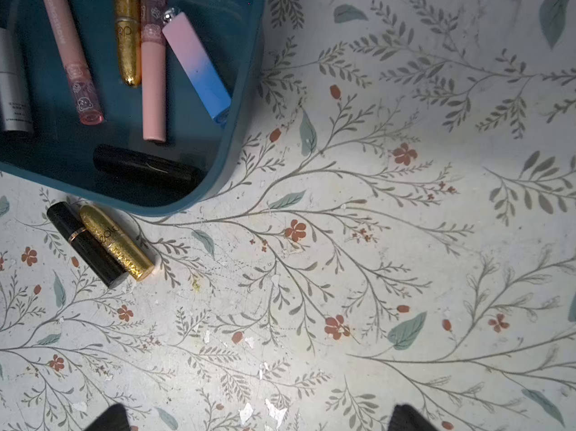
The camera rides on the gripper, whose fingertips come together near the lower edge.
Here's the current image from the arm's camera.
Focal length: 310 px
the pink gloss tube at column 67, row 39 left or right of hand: left
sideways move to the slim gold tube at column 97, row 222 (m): left: 0.134
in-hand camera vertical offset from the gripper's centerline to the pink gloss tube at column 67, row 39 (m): up: 0.118
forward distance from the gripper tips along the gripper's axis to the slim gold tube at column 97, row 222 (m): 0.163
